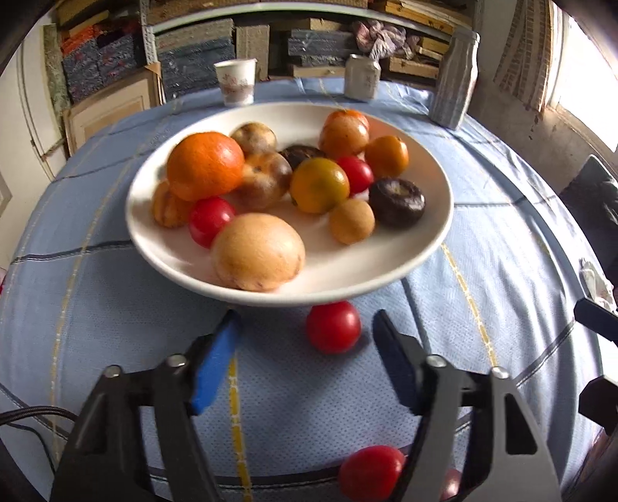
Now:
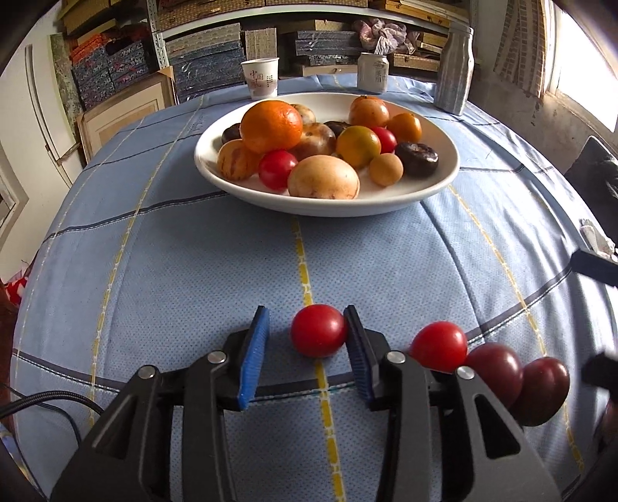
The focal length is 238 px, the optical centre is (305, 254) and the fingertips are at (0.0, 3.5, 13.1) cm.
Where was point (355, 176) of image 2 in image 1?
[298, 246]
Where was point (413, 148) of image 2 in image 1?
[394, 188]
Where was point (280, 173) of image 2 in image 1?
[207, 232]
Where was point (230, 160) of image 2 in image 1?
[161, 206]
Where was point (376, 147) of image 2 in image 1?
[342, 190]
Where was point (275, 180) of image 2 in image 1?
[202, 239]
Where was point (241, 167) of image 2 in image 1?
[173, 215]
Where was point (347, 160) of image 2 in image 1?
[300, 208]
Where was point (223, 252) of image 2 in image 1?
[159, 314]
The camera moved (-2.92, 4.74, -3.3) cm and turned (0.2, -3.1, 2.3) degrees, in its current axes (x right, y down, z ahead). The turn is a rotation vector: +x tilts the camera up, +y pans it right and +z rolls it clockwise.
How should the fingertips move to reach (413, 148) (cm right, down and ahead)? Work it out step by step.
In image 1: (394, 188)
Lens distortion: too large to triangulate
Estimated depth ~ 18.2 cm
Right of the camera ~ 9.7 cm
Down from the camera ~ -9.6 cm
From the fingertips = (right, down, depth) - fingertips = (9.7, -9.6, 18.2) - (0.0, 3.5, 13.1) = (9.7, -13.1, 5.1) cm
If I closed now, would that point be between the fingertips? no
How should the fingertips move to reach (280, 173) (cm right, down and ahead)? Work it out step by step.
In image 1: (207, 232)
Lens distortion: small
Corrected for the turn = (207, 232) rotated by (-0.2, 3.1, -2.3) degrees = (221, 237)
Shift in y = 237 - 173 = 64 px
Pixels from centre = 237 - 254 = -17 px
Depth = (focal length * move down - pixels from centre * move ahead) / shift = (238 * 4.74 - (-17) * (-3.3)) / 64 = (1128.12 - 56.1) / 64 = 1072.02 / 64 = 16.8 cm
Right of the camera ~ -1.9 cm
Down from the camera ~ -6.0 cm
From the fingertips = (right, down, depth) - fingertips = (-1.9, -6.0, 16.8) - (0.0, 3.5, 13.1) = (-1.9, -9.5, 3.7) cm
If I closed now, would that point be between the fingertips? no
